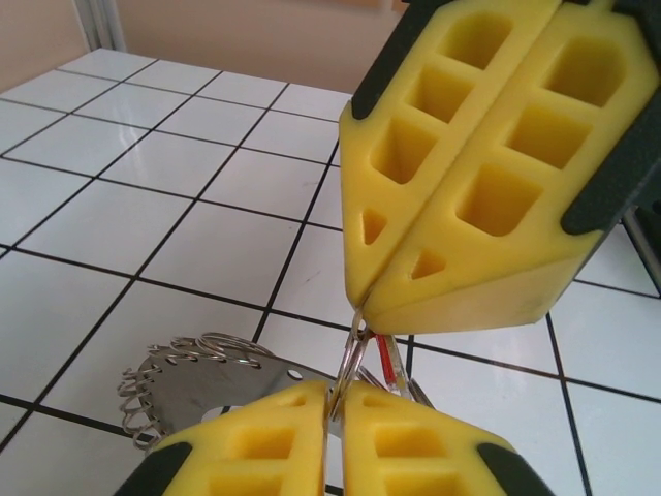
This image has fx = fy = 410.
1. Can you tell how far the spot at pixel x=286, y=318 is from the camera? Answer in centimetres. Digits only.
27.9
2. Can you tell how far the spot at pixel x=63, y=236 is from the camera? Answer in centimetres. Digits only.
31.5
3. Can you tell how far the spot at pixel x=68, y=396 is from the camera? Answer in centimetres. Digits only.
22.6
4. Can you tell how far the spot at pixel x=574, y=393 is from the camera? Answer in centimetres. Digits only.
25.7
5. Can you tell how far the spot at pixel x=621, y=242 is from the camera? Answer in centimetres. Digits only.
37.6
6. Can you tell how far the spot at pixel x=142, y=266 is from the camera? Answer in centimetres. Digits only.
30.1
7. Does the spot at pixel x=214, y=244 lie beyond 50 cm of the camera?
No
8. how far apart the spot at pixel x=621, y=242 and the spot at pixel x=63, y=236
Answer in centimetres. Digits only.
48.3
